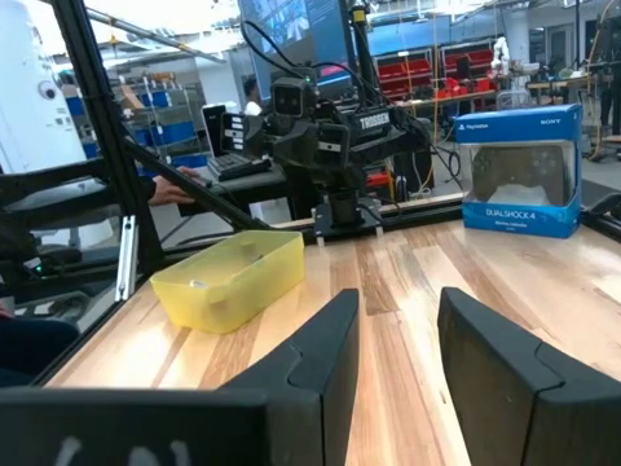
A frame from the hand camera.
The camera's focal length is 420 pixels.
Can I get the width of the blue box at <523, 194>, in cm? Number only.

15.7

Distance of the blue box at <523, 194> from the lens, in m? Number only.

0.637

